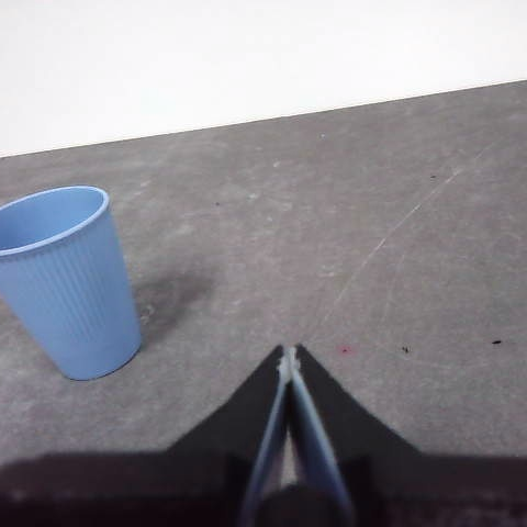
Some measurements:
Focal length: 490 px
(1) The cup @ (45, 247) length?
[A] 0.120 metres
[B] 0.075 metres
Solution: [A] 0.120 metres
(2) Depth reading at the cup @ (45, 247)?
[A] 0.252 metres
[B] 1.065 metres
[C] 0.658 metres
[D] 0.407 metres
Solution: [A] 0.252 metres
